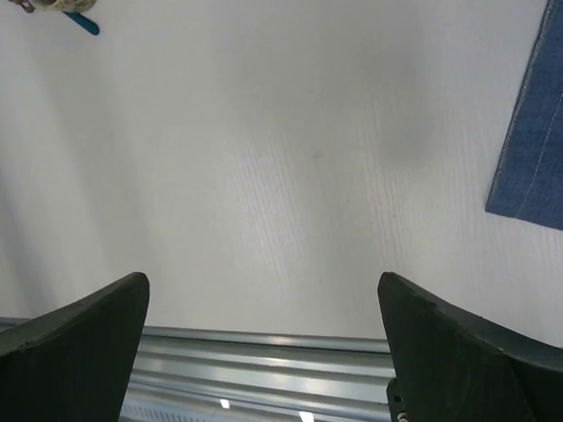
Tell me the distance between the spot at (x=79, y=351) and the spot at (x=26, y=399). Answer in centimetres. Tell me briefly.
The 3D distance between the spot at (x=79, y=351) and the spot at (x=26, y=399) comes to 2.1 centimetres.

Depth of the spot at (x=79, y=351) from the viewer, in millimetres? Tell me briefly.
The spot at (x=79, y=351) appears at a camera distance of 92 millimetres.

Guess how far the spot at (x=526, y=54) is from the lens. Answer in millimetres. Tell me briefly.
The estimated depth of the spot at (x=526, y=54) from the camera is 246 millimetres.

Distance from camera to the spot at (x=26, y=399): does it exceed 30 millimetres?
Yep

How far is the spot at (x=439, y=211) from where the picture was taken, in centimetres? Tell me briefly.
Seen from the camera, the spot at (x=439, y=211) lies at a depth of 29.4 centimetres.

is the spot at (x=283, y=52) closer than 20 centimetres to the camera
Nope

